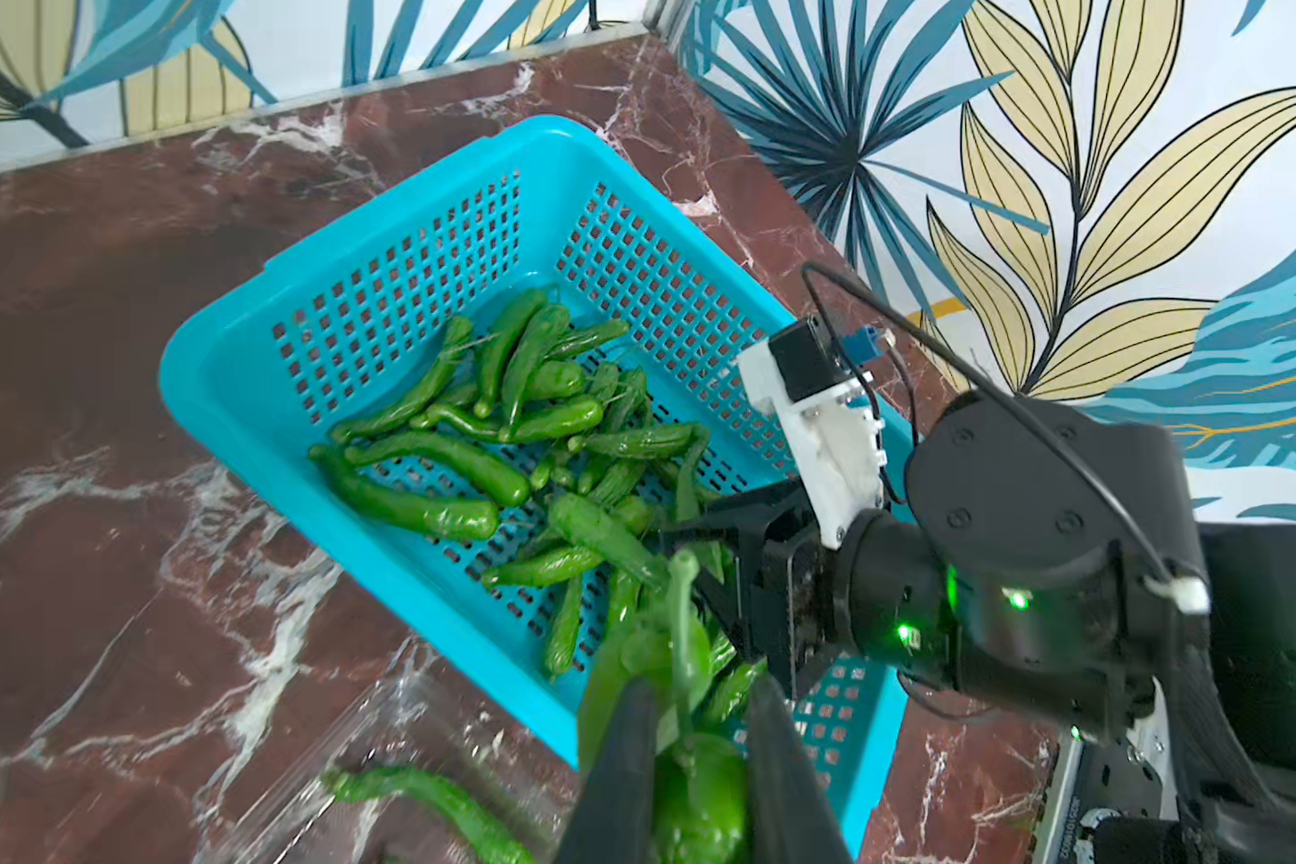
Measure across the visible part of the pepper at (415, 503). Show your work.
Real span ≈ 9.9 cm
Opposite edges: (322, 471), (496, 532)
Apparent span = √((496 − 322)² + (532 − 471)²) = 184 px
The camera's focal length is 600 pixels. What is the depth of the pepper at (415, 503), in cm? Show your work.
Depth = focal length × real span ÷ apparent span = 600 × 9.9 ÷ 184 = 32.3 cm
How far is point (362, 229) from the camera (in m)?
0.293
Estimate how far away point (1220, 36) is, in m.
0.431
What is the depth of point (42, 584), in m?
0.265
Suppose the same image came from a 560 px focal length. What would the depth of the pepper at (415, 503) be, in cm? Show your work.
Depth = focal length × real span ÷ apparent span = 560 × 9.9 ÷ 184 = 30.1 cm
